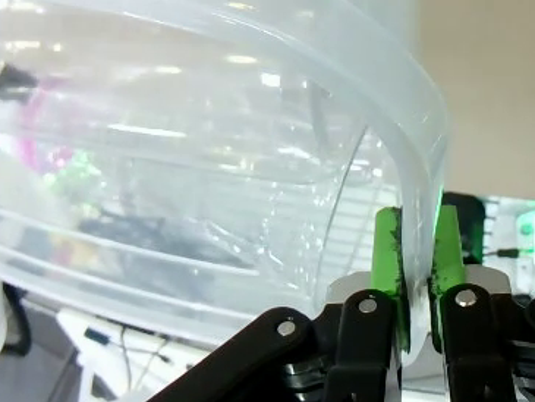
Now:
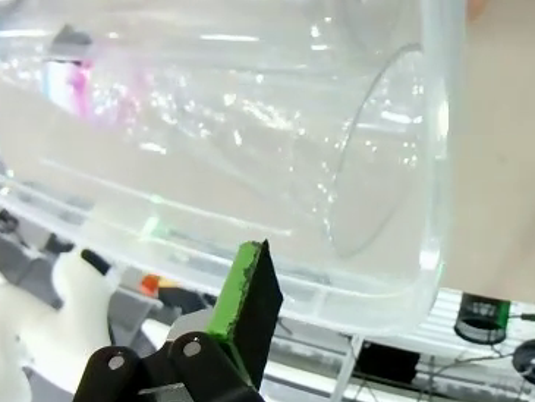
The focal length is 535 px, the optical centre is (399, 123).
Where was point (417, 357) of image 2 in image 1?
hidden
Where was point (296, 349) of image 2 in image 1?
hidden
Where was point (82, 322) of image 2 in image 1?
out of view
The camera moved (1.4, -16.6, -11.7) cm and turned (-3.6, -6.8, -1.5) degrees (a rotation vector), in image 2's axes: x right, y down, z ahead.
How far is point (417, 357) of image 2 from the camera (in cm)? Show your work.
Same point in image 1: hidden, so can't triangulate
Depth ≈ 105.4 cm
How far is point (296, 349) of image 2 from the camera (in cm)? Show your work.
Same point in image 1: hidden, so can't triangulate
Depth ≈ 110.5 cm
